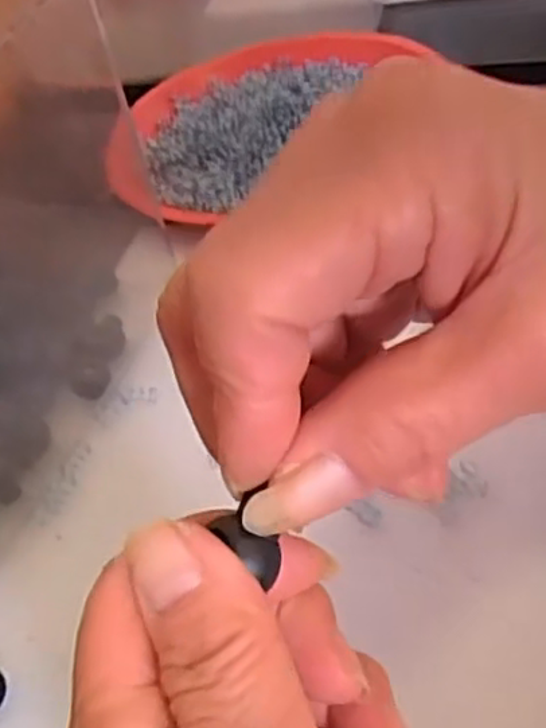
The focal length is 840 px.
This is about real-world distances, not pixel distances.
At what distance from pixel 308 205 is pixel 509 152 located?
0.128ft

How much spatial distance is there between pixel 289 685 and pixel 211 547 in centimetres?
3.1

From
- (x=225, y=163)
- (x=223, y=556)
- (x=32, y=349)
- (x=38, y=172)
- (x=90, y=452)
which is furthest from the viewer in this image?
(x=38, y=172)

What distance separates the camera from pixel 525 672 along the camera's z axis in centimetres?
26.3

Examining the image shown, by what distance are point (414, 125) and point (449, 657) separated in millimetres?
183

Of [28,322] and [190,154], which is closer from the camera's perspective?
[28,322]

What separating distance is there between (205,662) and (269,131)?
0.446 meters

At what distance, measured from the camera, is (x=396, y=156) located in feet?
0.490

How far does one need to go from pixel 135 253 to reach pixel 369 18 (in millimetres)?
410

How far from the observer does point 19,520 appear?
36.3cm

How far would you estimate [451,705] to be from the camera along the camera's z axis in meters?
0.256

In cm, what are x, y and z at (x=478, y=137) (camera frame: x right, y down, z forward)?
(3.7, -4.0, 15.2)

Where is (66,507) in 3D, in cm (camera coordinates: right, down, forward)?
(-8.8, 6.2, 36.2)

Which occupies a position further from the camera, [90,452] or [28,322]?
[28,322]

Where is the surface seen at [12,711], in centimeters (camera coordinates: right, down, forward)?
(-9.4, 12.6, 30.0)

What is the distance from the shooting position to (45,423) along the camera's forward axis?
394 mm

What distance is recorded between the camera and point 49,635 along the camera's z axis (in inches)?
12.58

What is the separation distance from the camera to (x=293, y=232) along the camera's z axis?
0.150 meters

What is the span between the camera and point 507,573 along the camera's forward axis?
28.4cm

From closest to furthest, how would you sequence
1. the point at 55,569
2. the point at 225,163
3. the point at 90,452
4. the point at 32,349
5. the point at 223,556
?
the point at 223,556 < the point at 55,569 < the point at 90,452 < the point at 32,349 < the point at 225,163

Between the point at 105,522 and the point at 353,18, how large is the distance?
23.01 inches

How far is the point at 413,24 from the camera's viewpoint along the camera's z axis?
74.7cm

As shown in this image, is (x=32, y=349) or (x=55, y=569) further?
(x=32, y=349)
